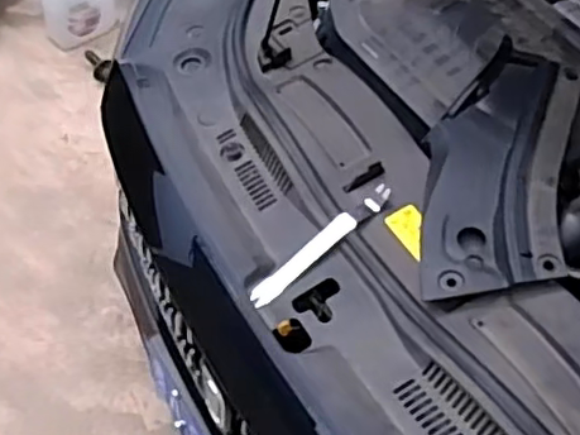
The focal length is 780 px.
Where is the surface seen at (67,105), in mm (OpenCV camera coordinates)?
(-662, -333, 2272)

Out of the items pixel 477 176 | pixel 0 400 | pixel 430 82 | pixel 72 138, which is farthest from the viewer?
pixel 72 138

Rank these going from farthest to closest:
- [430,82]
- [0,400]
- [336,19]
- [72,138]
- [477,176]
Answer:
[72,138] > [0,400] > [336,19] > [430,82] > [477,176]

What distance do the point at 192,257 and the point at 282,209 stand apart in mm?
143

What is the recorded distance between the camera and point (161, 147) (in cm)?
113.3

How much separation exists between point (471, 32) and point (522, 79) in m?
0.127

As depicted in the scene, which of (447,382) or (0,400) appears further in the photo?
(0,400)

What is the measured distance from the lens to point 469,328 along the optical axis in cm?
93.9

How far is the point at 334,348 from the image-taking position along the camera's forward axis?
0.953 m

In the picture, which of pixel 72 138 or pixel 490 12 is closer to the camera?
pixel 490 12

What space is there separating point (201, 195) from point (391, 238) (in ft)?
0.901

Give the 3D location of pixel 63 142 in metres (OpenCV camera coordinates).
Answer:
(-0.646, -0.215, 2.180)

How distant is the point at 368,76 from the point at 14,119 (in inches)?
53.98

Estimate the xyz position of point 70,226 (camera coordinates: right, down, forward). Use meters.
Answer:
(-0.574, 0.025, 1.994)

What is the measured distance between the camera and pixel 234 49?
4.119ft

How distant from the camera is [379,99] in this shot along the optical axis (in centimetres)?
115.8

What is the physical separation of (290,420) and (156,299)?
0.393 meters

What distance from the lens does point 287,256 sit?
103.1 centimetres

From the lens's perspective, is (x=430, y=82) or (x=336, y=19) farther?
(x=336, y=19)

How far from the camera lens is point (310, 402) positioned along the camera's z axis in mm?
919

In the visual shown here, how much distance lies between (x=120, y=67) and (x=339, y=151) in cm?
41.3

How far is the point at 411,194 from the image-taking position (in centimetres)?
104.6

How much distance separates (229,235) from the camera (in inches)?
41.50
